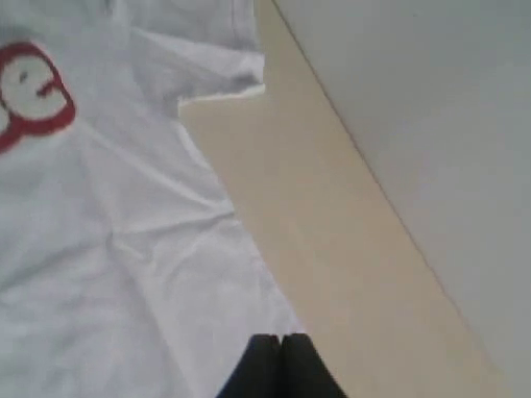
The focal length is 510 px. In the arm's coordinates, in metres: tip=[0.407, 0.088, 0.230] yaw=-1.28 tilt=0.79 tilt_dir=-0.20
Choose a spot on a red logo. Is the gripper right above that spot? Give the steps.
Red logo: at (6, 96)
Where the gripper would land: (97, 387)
Offset right in the image ~ -0.084 m
Offset up in the image ~ 0.181 m
Image right, in the arm's axes = (cos(yaw), sin(yaw)) = (cos(-1.28), sin(-1.28)) = (0.287, -0.958)
Image up, in the arm's axes = (-sin(yaw), cos(yaw)) = (0.958, 0.287)
Move = offset right * image right + offset up * image up = -0.084 * (0.287, -0.958) + 0.181 * (0.958, 0.287) = (0.149, 0.132) m
New position = tip + move = (0.407, 0.088) + (0.149, 0.132) = (0.556, 0.220) m
Length of the move = sqrt(0.149**2 + 0.132**2) = 0.199 m
Lined up (within 0.02 m)? 0.199 >= 0.02, so no
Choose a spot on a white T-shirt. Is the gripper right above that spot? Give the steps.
White T-shirt: at (111, 289)
Where the gripper would land: (97, 387)
Offset right in the image ~ 0.001 m
Offset up in the image ~ 0.067 m
Image right, in the arm's axes = (cos(yaw), sin(yaw)) = (cos(-1.28), sin(-1.28)) = (0.287, -0.958)
Image up, in the arm's axes = (-sin(yaw), cos(yaw)) = (0.958, 0.287)
Move = offset right * image right + offset up * image up = 0.001 * (0.287, -0.958) + 0.067 * (0.958, 0.287) = (0.064, 0.018) m
New position = tip + move = (0.407, 0.088) + (0.064, 0.018) = (0.471, 0.106) m
Length of the move = sqrt(0.064**2 + 0.018**2) = 0.066 m
Lined up (within 0.02 m)? 0.066 >= 0.02, so no
